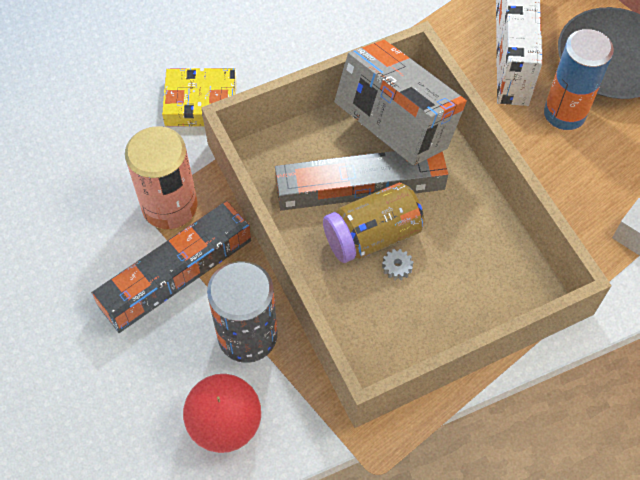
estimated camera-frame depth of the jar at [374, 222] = 107.0 centimeters
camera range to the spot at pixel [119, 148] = 119.3 centimeters
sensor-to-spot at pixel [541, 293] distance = 109.5 centimeters
